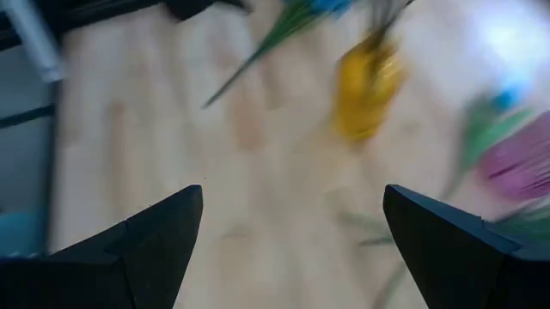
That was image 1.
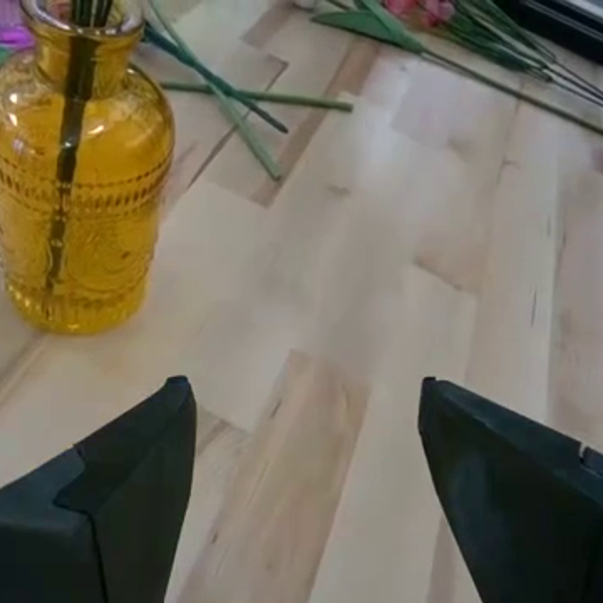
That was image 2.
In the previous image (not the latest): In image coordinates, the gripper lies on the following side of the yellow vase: left.
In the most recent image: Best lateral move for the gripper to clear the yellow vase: right.
